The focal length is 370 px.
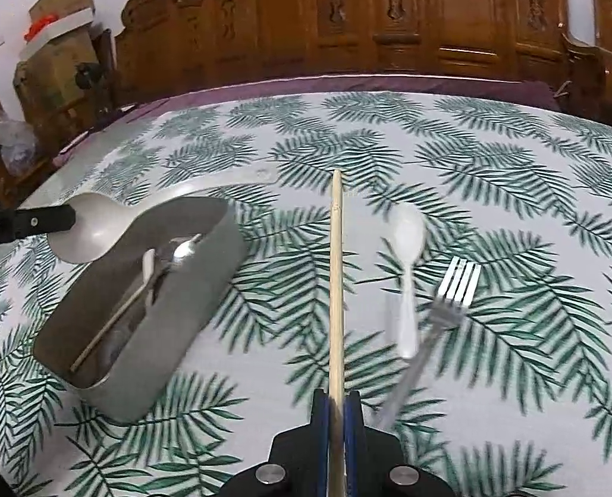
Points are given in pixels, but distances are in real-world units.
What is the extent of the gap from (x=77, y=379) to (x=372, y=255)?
0.967 feet

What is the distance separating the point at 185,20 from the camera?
1.44 m

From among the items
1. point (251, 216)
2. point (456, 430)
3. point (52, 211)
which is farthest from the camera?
point (251, 216)

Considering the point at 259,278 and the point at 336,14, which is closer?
the point at 259,278

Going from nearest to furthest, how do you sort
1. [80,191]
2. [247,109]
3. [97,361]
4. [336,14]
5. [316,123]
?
[97,361], [316,123], [80,191], [247,109], [336,14]

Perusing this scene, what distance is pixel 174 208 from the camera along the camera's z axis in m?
0.37

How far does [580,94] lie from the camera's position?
0.68 metres

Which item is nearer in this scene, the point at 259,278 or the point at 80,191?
the point at 259,278

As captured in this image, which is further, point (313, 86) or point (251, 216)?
point (313, 86)

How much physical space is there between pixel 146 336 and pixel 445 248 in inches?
9.99

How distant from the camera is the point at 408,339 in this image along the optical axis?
0.24m

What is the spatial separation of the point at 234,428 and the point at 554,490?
208mm

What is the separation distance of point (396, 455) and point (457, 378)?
0.15 meters

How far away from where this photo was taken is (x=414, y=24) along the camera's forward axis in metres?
1.08

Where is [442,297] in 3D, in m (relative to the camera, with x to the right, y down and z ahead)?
(0.104, 0.036, 0.264)

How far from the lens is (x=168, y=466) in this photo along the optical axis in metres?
0.20

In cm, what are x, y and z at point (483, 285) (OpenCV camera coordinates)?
(14.2, 2.6, 26.8)

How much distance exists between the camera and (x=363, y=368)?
235 mm

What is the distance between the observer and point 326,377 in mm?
235

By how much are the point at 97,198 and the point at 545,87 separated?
124.0 cm

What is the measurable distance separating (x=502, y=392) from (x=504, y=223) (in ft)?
0.60

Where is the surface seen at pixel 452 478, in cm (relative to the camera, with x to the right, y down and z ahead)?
(8.2, 12.7, 16.5)

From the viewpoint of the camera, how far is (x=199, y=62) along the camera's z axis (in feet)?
4.98
